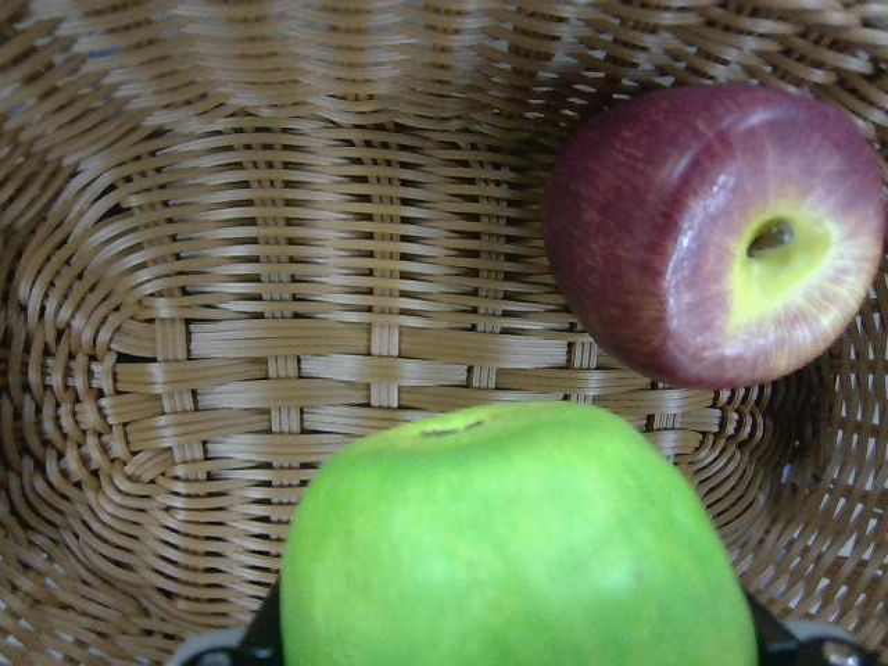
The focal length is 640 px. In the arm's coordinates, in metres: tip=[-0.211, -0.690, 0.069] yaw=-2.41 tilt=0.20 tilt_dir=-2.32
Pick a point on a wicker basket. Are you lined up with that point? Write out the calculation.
Wicker basket: pixel (272, 255)
Going straight down, the gripper lands at: (451, 498)
Error right in the picture ~ -0.055 m
Error up in the picture ~ 0.080 m
Picture right, in the arm's axes = (cos(yaw), sin(yaw)) = (cos(-2.41), sin(-2.41)) = (-0.744, -0.668)
Picture up, in the arm's axes = (-sin(yaw), cos(yaw)) = (0.668, -0.744)
Move = error right * picture right + error up * picture up = -0.055 * (-0.744, -0.668) + 0.080 * (0.668, -0.744) = (0.094, -0.023) m
Target = tip + move = (-0.211, -0.690) + (0.094, -0.023) = (-0.117, -0.713) m
Distance to move = sqrt(0.094**2 + (-0.023)**2) = 0.097 m
Lined up (within 0.02 m)? 0.097 >= 0.02, so no
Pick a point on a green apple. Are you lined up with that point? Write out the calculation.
Green apple: pixel (509, 533)
Going straight down, the gripper lands at: (451, 498)
Error right in the picture ~ -0.008 m (measured parallel to the ground, though from here the point appears right of the landing spot)
Error up in the picture ~ 0.025 m (measured parallel to the ground, though from here the point appears below the landing spot)
Picture right, in the arm's axes = (cos(yaw), sin(yaw)) = (cos(-2.41), sin(-2.41)) = (-0.744, -0.668)
Picture up, in the arm's axes = (-sin(yaw), cos(yaw)) = (0.668, -0.744)
Move = error right * picture right + error up * picture up = -0.008 * (-0.744, -0.668) + 0.025 * (0.668, -0.744) = (0.023, -0.013) m
Target = tip + move = (-0.211, -0.690) + (0.023, -0.013) = (-0.188, -0.703) m
Distance to move = sqrt(0.023**2 + (-0.013)**2) = 0.026 m
Lined up (within 0.02 m)? 0.026 >= 0.02, so no
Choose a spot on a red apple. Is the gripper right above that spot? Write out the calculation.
Red apple: pixel (713, 214)
Going straight down, the gripper lands at: (451, 498)
Error right in the picture ~ 0.044 m
Error up in the picture ~ 0.085 m
Picture right, in the arm's axes = (cos(yaw), sin(yaw)) = (cos(-2.41), sin(-2.41)) = (-0.744, -0.668)
Picture up, in the arm's axes = (-sin(yaw), cos(yaw)) = (0.668, -0.744)
Move = error right * picture right + error up * picture up = 0.044 * (-0.744, -0.668) + 0.085 * (0.668, -0.744) = (0.024, -0.093) m
Target = tip + move = (-0.211, -0.690) + (0.024, -0.093) = (-0.187, -0.783) m
Distance to move = sqrt(0.024**2 + (-0.093)**2) = 0.096 m
Lined up (within 0.02 m)? 0.096 >= 0.02, so no
